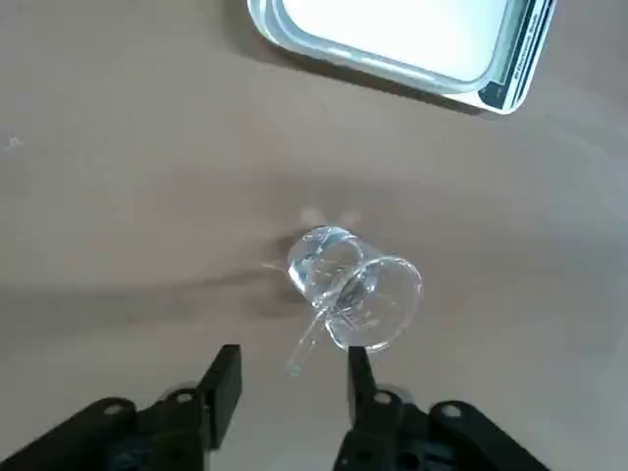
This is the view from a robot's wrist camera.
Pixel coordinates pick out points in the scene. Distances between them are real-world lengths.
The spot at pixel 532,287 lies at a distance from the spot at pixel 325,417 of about 24cm.
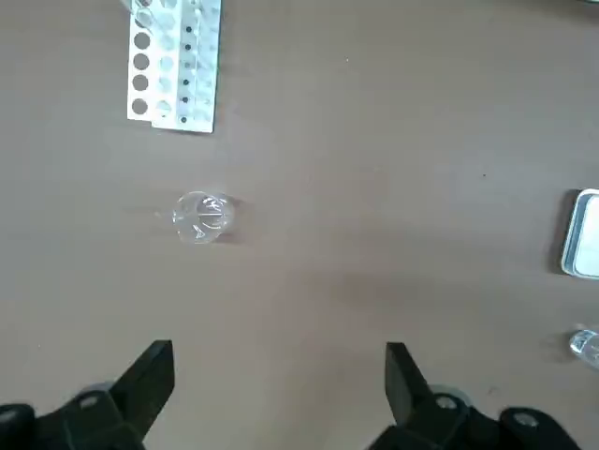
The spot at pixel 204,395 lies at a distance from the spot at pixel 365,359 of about 30cm.
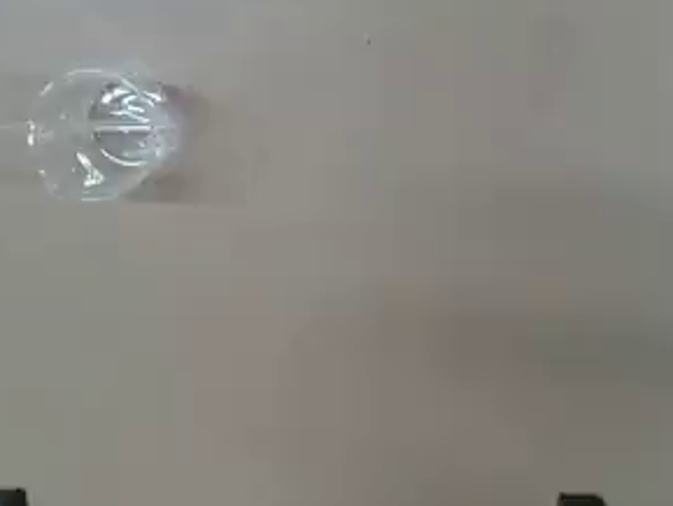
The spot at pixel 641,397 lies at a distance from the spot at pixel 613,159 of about 18cm.
